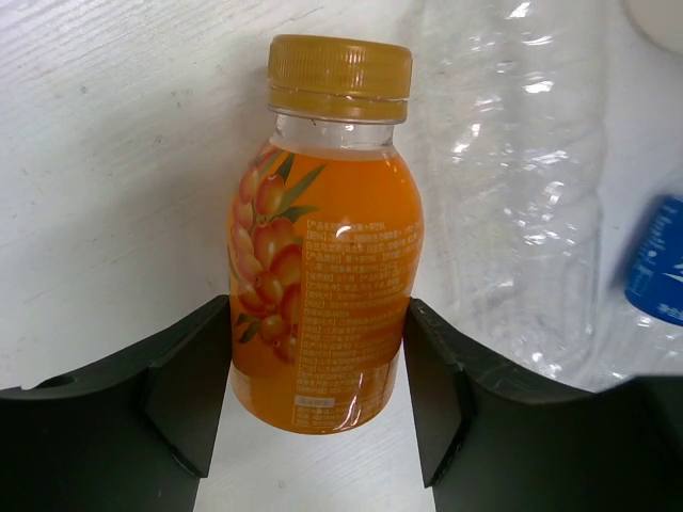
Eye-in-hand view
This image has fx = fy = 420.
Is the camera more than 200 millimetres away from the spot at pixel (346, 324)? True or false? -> false
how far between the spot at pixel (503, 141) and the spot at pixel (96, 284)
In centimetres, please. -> 19.4
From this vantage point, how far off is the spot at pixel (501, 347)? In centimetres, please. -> 27.4
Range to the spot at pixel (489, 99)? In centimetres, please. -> 19.1
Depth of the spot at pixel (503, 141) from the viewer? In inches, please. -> 8.0
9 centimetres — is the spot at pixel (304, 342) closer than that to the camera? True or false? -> false
